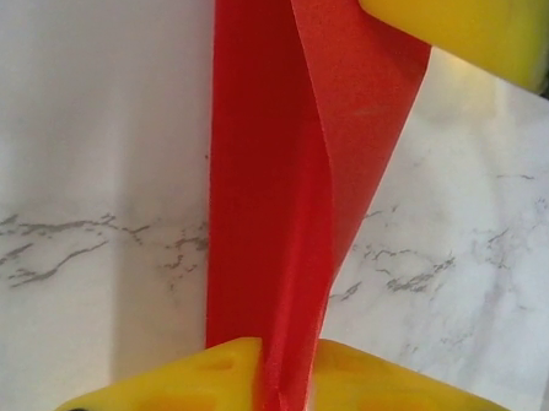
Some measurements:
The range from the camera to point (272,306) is 9.6 centimeters.
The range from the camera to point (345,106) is 9.0 centimeters.
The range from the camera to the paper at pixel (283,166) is 9.5 centimeters.
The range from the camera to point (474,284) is 14.6 centimeters.
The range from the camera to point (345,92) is 8.9 centimeters.
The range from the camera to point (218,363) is 7.9 centimeters.
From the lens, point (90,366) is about 7.7 centimeters away.
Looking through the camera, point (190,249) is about 8.7 centimeters away.
